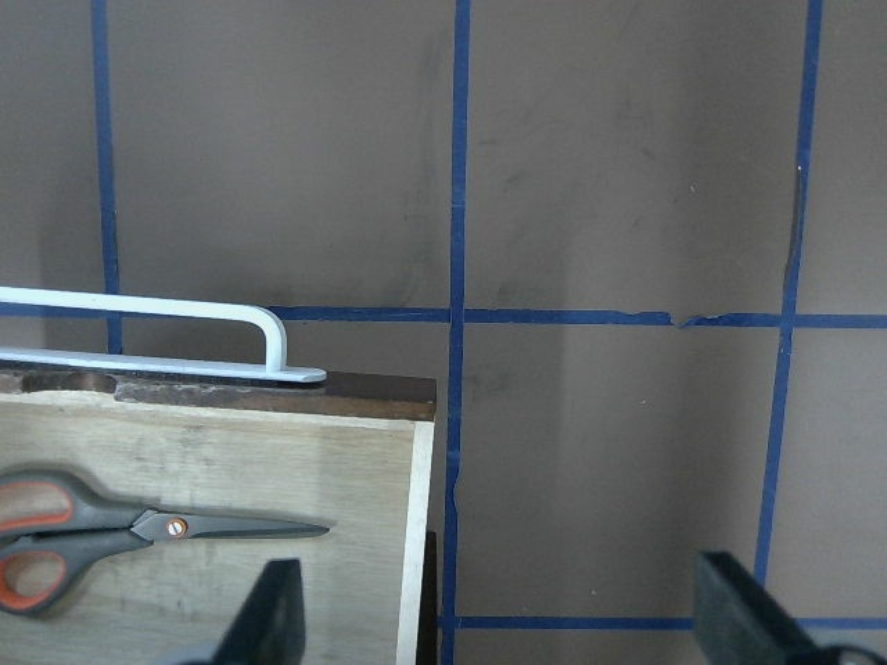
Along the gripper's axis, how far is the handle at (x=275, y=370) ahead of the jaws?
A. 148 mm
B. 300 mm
A. 148 mm
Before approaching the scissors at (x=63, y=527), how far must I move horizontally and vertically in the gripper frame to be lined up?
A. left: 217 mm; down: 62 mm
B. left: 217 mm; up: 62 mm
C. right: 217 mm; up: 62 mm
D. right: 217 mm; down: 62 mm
A. left: 217 mm; down: 62 mm
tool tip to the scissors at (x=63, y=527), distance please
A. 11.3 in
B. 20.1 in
A. 11.3 in
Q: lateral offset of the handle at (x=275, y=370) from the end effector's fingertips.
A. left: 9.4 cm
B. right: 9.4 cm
A. left: 9.4 cm
